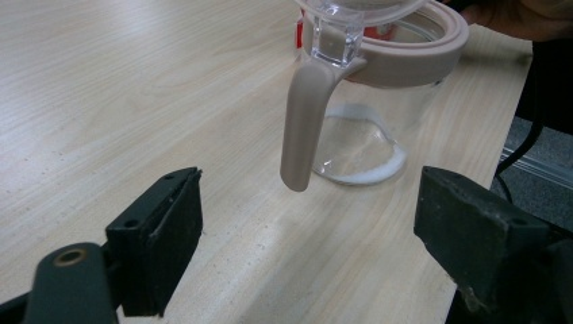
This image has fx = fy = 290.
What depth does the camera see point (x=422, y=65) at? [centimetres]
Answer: approx. 12.4 cm
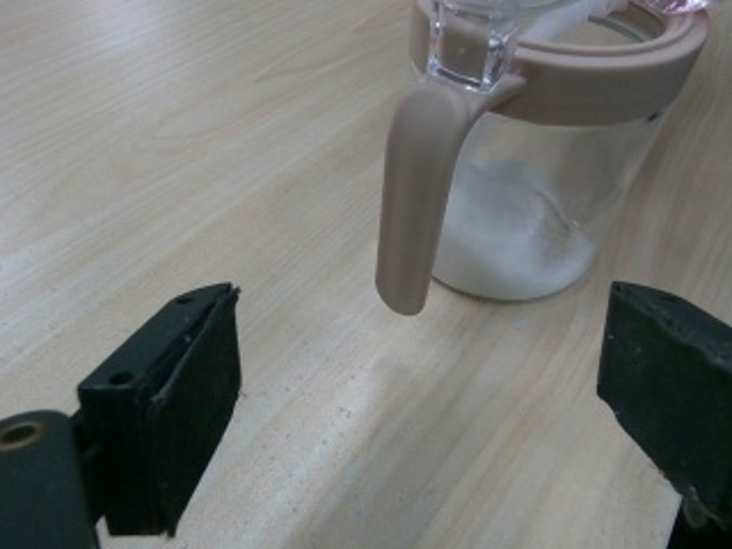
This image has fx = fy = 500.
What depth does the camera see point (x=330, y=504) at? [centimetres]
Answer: approx. 13.9 cm
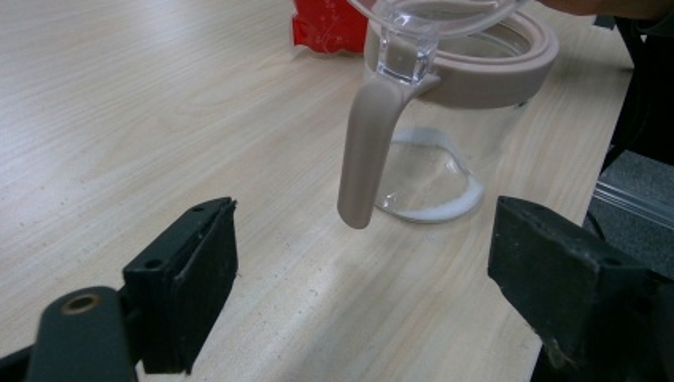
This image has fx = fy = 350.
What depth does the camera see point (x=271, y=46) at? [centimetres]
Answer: approx. 32.5 cm
